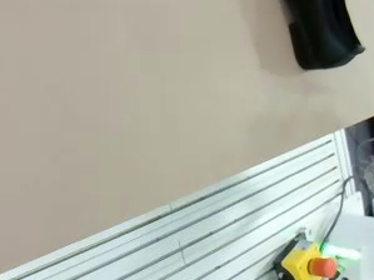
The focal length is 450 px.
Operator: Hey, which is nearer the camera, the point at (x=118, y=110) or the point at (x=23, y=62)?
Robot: The point at (x=23, y=62)
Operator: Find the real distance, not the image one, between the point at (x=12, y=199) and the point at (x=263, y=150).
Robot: About 35.0 cm
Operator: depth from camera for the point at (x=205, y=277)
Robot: About 71.4 cm
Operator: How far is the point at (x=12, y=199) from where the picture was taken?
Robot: About 39.0 cm
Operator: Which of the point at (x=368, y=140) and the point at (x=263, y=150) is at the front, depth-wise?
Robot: The point at (x=263, y=150)
